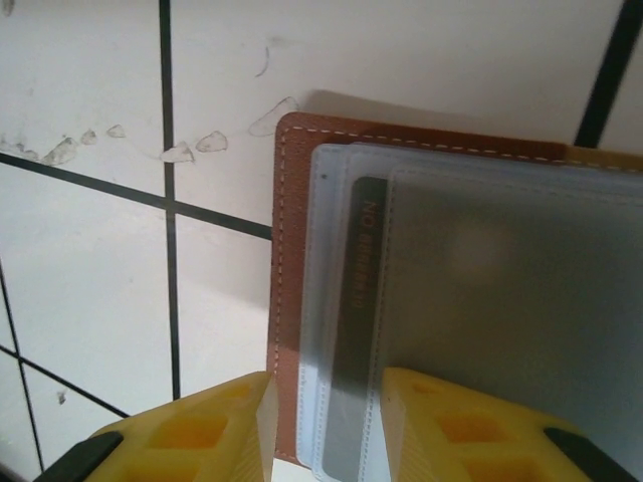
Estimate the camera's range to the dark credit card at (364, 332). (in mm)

90 millimeters

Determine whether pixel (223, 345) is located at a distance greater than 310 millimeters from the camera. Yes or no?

no

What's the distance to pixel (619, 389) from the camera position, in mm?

72 millimeters

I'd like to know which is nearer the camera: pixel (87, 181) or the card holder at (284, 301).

the card holder at (284, 301)

